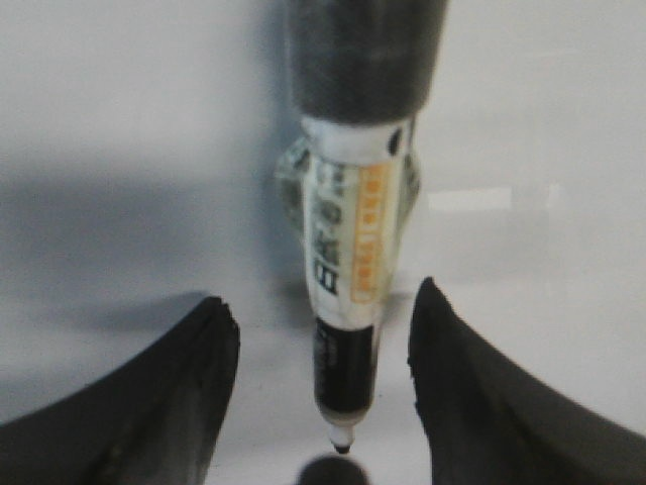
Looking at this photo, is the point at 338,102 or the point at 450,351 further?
the point at 450,351

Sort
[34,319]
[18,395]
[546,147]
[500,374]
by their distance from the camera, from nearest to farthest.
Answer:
[500,374]
[546,147]
[34,319]
[18,395]

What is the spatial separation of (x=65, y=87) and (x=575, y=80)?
0.336 ft

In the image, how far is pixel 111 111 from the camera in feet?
0.326

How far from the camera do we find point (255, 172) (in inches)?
4.32

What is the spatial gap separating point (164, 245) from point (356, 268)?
0.053 m

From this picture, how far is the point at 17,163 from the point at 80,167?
12mm

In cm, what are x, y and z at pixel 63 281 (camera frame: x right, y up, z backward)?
(-6.5, -1.5, -12.4)

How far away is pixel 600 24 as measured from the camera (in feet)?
0.325

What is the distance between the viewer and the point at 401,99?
0.240ft

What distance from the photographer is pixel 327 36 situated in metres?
0.069

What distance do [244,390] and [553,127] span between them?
11.7 centimetres

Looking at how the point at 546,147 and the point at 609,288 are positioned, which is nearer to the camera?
the point at 546,147

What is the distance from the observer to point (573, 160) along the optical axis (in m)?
0.115

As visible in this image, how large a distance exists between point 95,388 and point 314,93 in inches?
2.22

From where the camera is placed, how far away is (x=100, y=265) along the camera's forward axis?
0.394 feet

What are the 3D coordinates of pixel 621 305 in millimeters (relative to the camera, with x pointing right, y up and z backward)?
(87, -25, -146)

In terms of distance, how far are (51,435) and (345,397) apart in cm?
6.3

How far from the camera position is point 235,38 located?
0.304 ft

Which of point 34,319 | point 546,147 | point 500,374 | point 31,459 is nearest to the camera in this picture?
point 31,459

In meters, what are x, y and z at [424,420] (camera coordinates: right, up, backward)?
(0.023, -0.046, -0.115)

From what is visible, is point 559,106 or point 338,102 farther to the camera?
point 559,106

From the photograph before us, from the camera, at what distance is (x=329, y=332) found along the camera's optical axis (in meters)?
0.101
